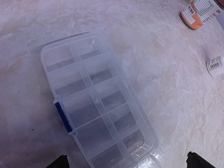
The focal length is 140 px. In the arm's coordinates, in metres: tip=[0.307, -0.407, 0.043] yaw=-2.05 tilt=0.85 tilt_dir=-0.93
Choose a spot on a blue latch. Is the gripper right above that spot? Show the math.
Blue latch: pixel (63, 116)
Where the gripper would land: (111, 156)
Error right in the picture: about -0.046 m
Error up in the picture: about 0.035 m
Picture right, in the arm's axes = (cos(yaw), sin(yaw)) = (cos(-2.05), sin(-2.05)) = (-0.461, -0.887)
Picture up, in the arm's axes = (-sin(yaw), cos(yaw)) = (0.887, -0.461)
Move = error right * picture right + error up * picture up = -0.046 * (-0.461, -0.887) + 0.035 * (0.887, -0.461) = (0.052, 0.025) m
Target = tip + move = (0.307, -0.407) + (0.052, 0.025) = (0.359, -0.382) m
Distance to move = sqrt(0.052^2 + 0.025^2) = 0.058 m
Lined up (within 0.02 m)? 0.058 >= 0.02, so no
